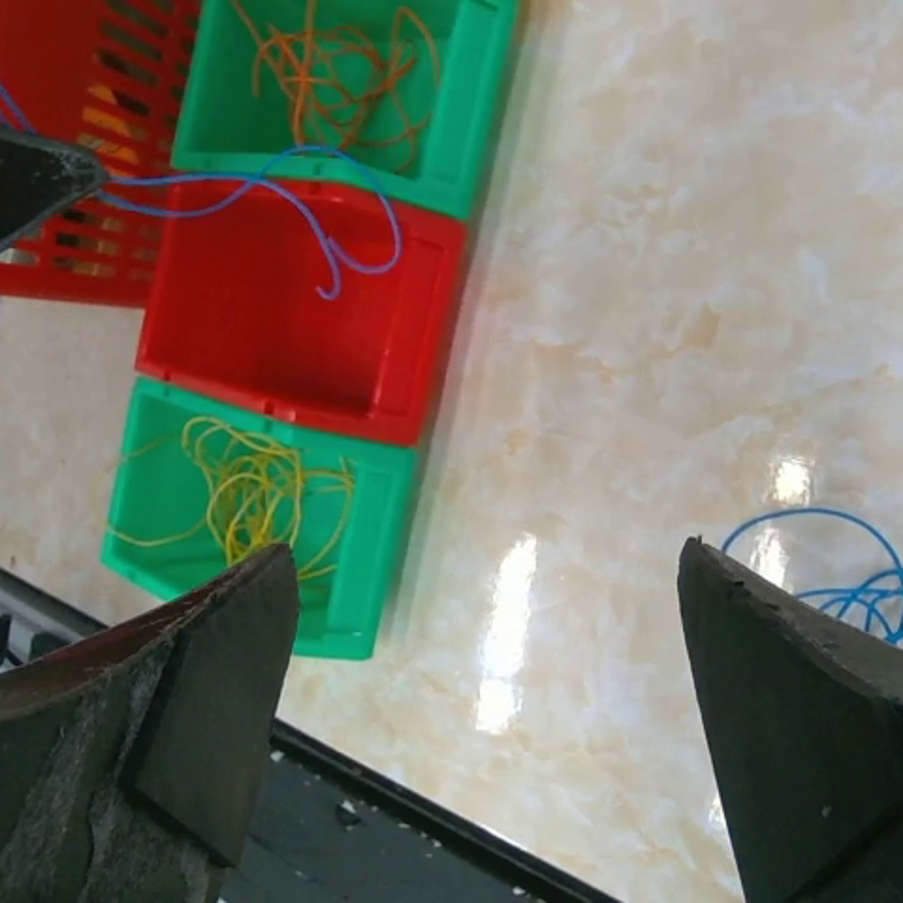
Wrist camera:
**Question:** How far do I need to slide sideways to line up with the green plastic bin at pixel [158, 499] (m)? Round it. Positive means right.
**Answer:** -0.21

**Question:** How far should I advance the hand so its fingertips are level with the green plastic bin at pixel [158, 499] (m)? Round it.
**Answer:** 0.19

